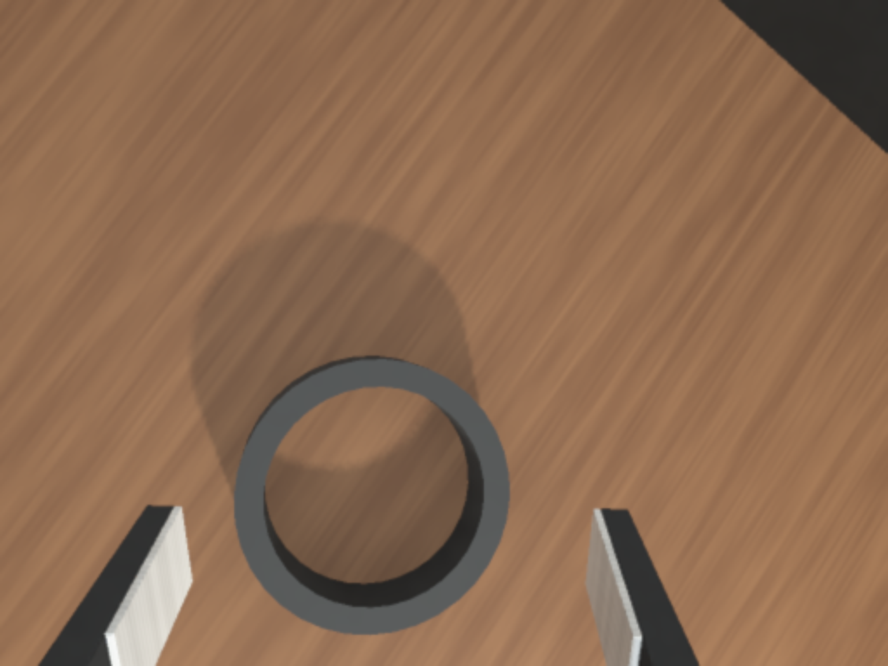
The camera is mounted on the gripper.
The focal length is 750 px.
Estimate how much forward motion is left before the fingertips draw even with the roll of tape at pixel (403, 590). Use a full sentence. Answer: Moving straight along its axis, the tool tip reaches the level of the roll of tape after 8.1 centimetres.
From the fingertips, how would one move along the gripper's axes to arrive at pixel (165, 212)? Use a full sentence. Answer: The TCP reaches pixel (165, 212) after a tool-frame translation of 8.5 centimetres left, 4.4 centimetres up and 12.7 centimetres forward.
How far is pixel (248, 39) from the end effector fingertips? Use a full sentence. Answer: Measured at the fingertips, my distance to pixel (248, 39) is 19.3 centimetres.
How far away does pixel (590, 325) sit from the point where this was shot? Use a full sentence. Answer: The estimated depth of pixel (590, 325) from the camera is 29.9 centimetres.
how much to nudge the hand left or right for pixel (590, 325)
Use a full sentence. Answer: The left/right gap between the gripper fingers and pixel (590, 325) measures 7.1 centimetres right.
